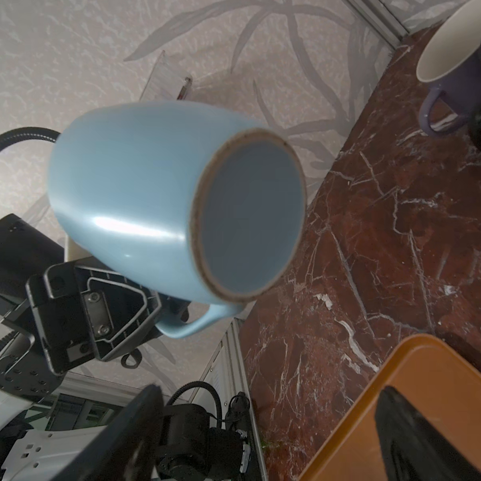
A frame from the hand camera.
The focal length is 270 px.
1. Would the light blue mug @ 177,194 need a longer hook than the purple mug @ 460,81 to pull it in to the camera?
no
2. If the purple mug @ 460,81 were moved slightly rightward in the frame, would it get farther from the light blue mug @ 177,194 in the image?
yes
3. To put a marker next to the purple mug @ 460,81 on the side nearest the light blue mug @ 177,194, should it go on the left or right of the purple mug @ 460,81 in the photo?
left
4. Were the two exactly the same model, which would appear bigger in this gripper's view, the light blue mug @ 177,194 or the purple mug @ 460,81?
the light blue mug
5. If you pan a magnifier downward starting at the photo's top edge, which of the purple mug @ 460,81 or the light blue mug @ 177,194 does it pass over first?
the purple mug
